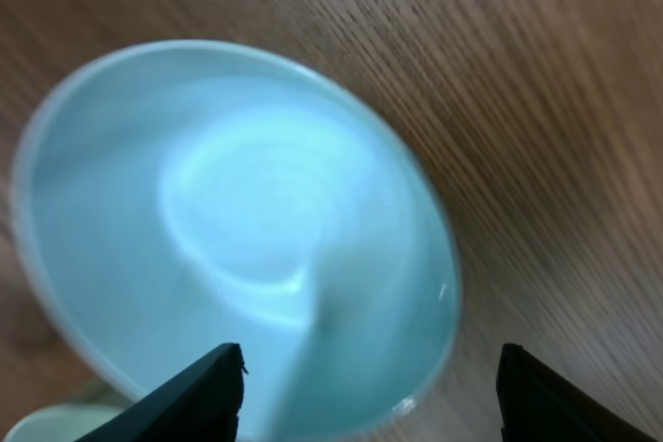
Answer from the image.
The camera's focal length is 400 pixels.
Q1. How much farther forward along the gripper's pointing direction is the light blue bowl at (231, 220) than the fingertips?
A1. I'd say 6.5 cm.

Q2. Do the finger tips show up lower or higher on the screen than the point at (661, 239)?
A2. The finger tips are lower in the picture.

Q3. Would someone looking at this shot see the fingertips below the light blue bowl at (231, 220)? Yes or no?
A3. Yes.

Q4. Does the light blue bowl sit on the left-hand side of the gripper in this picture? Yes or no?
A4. yes

